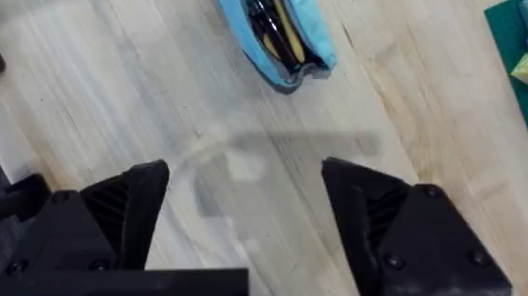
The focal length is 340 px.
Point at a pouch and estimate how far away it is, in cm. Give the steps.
Position in the image: (242, 0)
Endpoints: (238, 42), (316, 8)
Size in pixels = √((316 − 238)² + (42 − 8)²) = 85 px
Real size ≈ 7.8 cm
Depth = focal length × real size ÷ size in pixels = 340 × 7.8 ÷ 85 = 31.2 cm
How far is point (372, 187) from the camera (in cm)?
13.5
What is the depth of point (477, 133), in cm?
39.8
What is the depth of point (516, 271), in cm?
41.1
